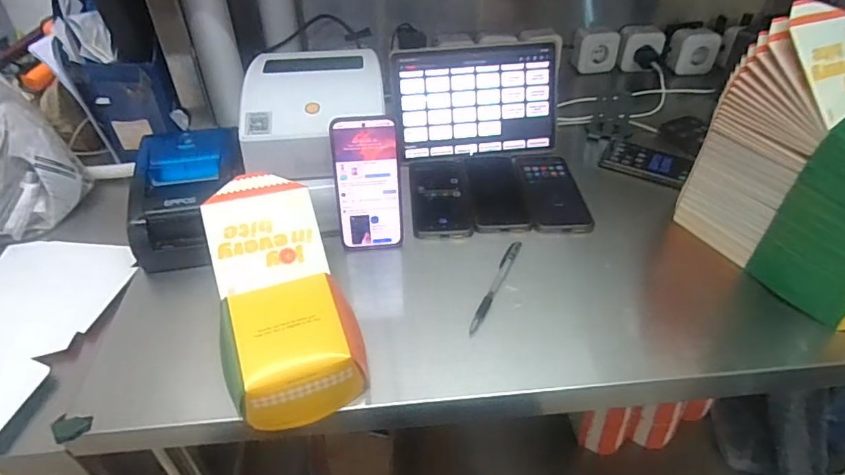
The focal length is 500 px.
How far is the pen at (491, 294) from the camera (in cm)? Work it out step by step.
Edges: (518, 241), (469, 334)
True size parallel to the image plane ≈ 12.2 cm
Size in pixels = √((518 − 469)² + (334 − 241)²) = 105 px
Depth = focal length × true size / size in pixels = 500 × 12.2 / 105 = 58.1 cm
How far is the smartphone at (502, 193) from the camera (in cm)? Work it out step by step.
Edges: (492, 156), (504, 231)
True size parallel to the image plane ≈ 10.9 cm
Size in pixels = √((504 − 492)² + (231 − 156)²) = 76 px
Depth = focal length × true size / size in pixels = 500 × 10.9 / 76 = 71.7 cm
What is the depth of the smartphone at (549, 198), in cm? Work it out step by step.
Edges: (543, 155), (566, 232)
True size parallel to the image plane ≈ 11.5 cm
Size in pixels = √((566 − 543)² + (232 − 155)²) = 80 px
Depth = focal length × true size / size in pixels = 500 × 11.5 / 80 = 71.9 cm
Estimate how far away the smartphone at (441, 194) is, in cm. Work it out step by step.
Edges: (441, 160), (441, 237)
True size parallel to the image plane ≈ 11.0 cm
Size in pixels = 237 − 160 = 77 px
Depth = focal length × true size / size in pixels = 500 × 11.0 / 77 = 71.4 cm
